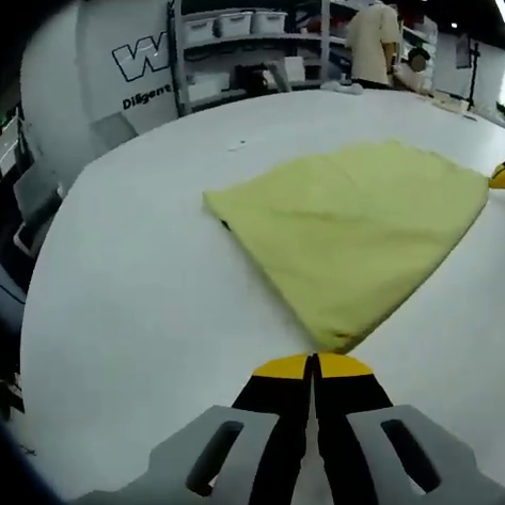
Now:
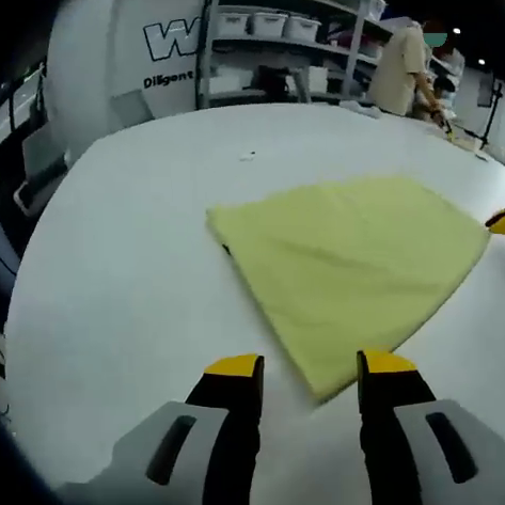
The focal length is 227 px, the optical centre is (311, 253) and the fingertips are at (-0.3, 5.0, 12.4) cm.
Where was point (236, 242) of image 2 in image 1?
[233, 217]
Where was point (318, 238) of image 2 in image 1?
[314, 203]
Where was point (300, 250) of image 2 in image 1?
[297, 215]
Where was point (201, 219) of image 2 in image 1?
[197, 203]
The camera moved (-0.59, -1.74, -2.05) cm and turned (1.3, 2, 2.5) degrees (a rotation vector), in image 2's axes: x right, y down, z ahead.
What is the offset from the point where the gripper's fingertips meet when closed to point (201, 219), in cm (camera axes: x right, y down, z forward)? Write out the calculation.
Same point in image 1: (197, 203)
Lens distortion: too large to triangulate
Depth ~ 27.8 cm
Right of the camera ~ -14.9 cm
Down from the camera ~ -4.5 cm
Offset = (right, down, depth) - fingertips = (-14.9, -4.5, 27.8) - (-0.3, 5.0, 12.4) = (-14.6, -9.5, 15.4) cm
If I closed now, would that point be between the fingertips? no
